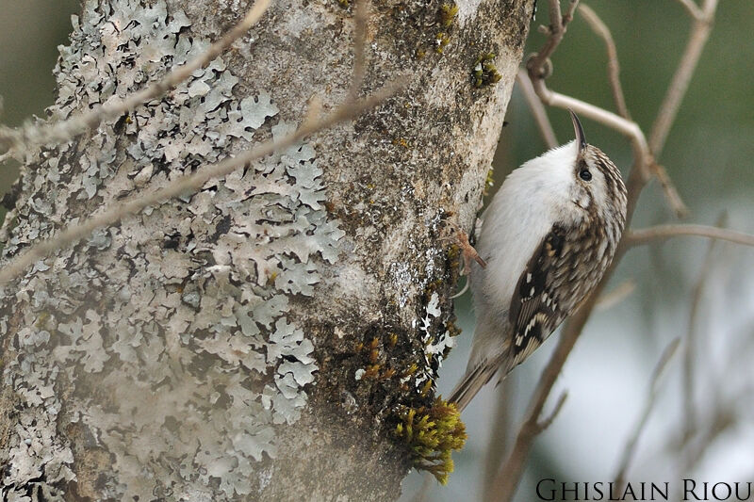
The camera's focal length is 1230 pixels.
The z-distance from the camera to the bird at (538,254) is 49 cm.
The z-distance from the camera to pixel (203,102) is 33 cm.
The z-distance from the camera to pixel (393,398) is 35 cm.
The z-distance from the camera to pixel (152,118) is 33 cm.
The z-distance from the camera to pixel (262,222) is 33 cm.
